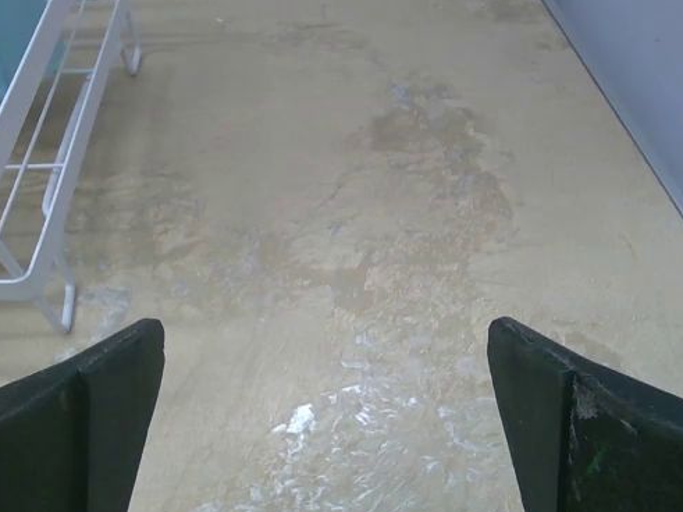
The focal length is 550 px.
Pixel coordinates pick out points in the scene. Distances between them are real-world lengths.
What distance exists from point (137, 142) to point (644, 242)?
328mm

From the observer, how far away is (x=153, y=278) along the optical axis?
30.0 centimetres

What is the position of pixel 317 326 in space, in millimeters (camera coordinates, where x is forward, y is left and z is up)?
(286, 13, -37)

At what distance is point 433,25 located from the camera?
46.5cm

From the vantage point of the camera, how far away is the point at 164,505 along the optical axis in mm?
229

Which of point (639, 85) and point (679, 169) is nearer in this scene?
point (679, 169)

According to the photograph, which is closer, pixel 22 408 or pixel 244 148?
pixel 22 408

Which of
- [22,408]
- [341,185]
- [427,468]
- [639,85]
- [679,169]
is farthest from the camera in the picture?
[639,85]

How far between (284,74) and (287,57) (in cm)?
2.2

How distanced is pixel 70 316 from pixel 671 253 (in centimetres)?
34.2

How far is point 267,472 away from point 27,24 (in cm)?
27.4

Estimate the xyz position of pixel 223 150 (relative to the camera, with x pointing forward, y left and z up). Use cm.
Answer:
(36.3, 7.9, 7.0)

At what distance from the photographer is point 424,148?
372 mm

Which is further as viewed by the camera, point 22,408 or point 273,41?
point 273,41

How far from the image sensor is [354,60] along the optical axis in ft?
1.410

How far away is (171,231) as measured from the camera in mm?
320

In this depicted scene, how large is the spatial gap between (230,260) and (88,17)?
289mm

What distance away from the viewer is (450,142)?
14.82 inches

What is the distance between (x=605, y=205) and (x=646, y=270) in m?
0.051

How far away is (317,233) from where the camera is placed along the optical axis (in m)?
0.324

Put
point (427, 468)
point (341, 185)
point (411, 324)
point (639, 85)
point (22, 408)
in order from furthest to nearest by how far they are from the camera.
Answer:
point (639, 85) → point (341, 185) → point (411, 324) → point (427, 468) → point (22, 408)

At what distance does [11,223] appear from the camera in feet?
1.045

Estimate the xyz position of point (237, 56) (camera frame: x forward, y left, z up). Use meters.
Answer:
(0.428, 0.082, 0.156)
